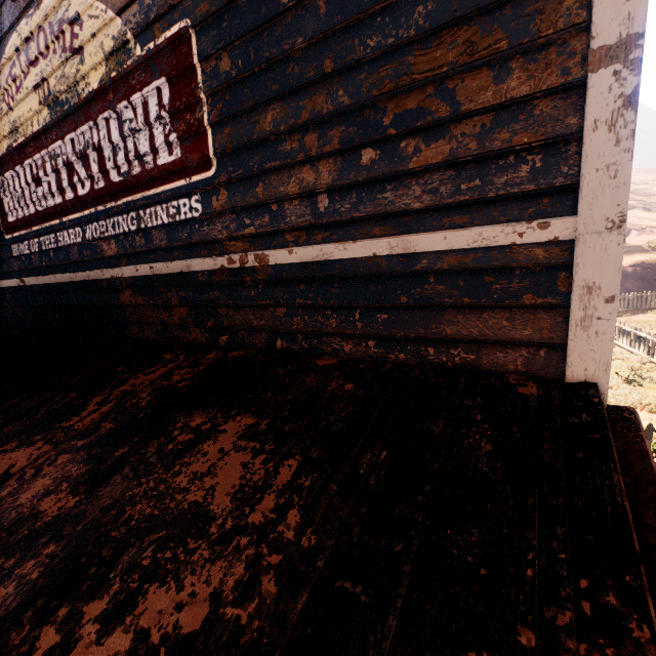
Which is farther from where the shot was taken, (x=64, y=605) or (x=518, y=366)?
(x=518, y=366)

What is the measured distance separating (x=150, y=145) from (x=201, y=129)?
27.2 inches

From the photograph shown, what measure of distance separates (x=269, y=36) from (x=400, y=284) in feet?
5.98

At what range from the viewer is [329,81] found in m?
2.01

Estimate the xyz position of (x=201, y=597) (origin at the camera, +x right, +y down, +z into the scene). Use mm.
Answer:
(-447, 950, 1158)

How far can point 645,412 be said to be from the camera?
8.64 metres

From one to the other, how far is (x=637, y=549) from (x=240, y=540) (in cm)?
140

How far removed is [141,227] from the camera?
3322mm

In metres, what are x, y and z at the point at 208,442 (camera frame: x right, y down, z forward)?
(-0.69, 0.66, 1.90)

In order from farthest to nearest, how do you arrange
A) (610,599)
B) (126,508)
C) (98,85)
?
(98,85), (126,508), (610,599)

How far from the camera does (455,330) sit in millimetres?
1977

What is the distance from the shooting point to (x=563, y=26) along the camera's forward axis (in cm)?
142

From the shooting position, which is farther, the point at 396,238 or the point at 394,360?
the point at 394,360

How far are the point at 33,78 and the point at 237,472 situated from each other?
16.2ft

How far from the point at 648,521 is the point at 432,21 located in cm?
240

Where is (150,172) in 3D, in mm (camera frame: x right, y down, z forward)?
(-1654, -1444, 3051)

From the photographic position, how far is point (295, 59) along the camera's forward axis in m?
2.08

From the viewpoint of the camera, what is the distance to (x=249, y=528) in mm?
1356

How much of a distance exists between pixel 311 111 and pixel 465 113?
3.16ft

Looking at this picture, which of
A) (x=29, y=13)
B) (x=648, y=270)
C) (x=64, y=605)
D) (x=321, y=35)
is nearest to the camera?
(x=64, y=605)

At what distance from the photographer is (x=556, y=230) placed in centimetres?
160

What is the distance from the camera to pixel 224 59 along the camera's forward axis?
235 cm

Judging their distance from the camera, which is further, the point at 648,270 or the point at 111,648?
the point at 648,270
